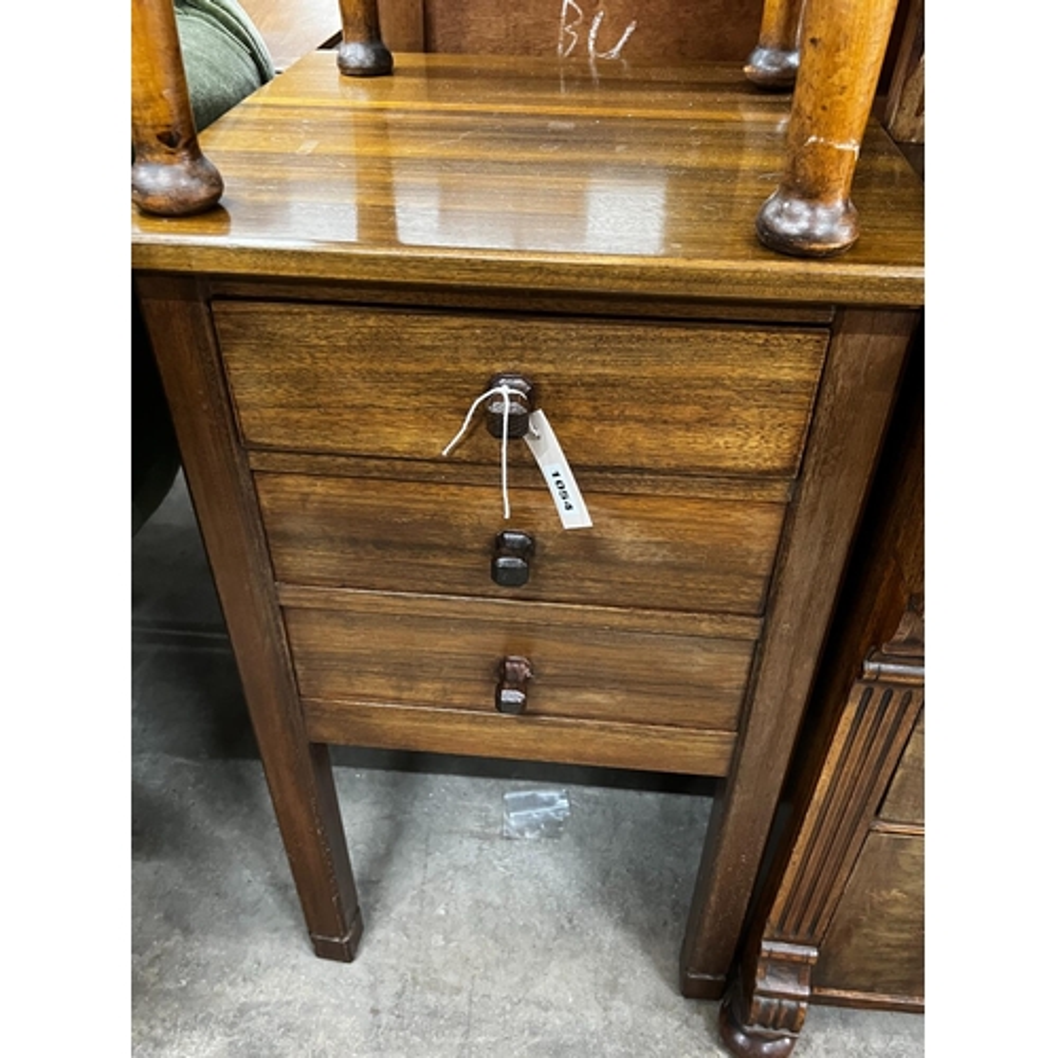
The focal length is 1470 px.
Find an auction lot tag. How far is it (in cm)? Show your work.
Position in the image: (557, 472)
Edges: (534, 411), (580, 527)
Size in the image = sqrt((580 - 534)^2 + (527 - 411)^2) = 125 px
True size ≈ 8.1 cm
Distance from the camera = focal length * true size / size in the image = 1470 * 8.1 / 125 = 95.3 cm
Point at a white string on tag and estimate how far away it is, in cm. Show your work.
Position in the image: (504, 445)
Edges: (485, 392), (506, 519)
Size in the image = sqrt((506 - 485)^2 + (519 - 392)^2) = 129 px
True size ≈ 8.1 cm
Distance from the camera = focal length * true size / size in the image = 1470 * 8.1 / 129 = 92.3 cm
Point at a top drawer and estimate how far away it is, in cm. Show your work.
Position in the image: (561, 360)
Edges: (227, 369), (811, 403)
Size in the image = sqrt((811 - 227)^2 + (403 - 369)^2) = 585 px
True size ≈ 37.3 cm
Distance from the camera = focal length * true size / size in the image = 1470 * 37.3 / 585 = 93.7 cm
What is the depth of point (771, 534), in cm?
99.3
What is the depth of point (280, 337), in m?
0.939
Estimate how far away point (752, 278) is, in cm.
86.8
